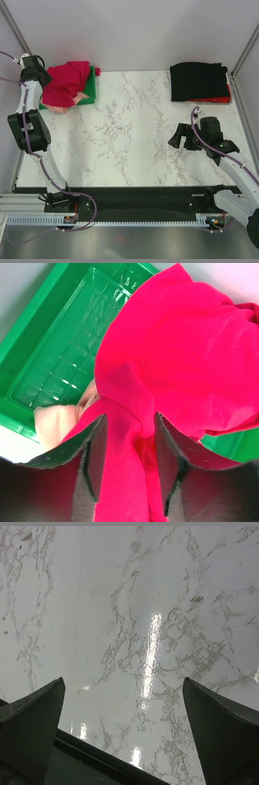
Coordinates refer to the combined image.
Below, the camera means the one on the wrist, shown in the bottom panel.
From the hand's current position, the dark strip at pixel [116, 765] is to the left.
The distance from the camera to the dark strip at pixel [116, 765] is 0.306 m.
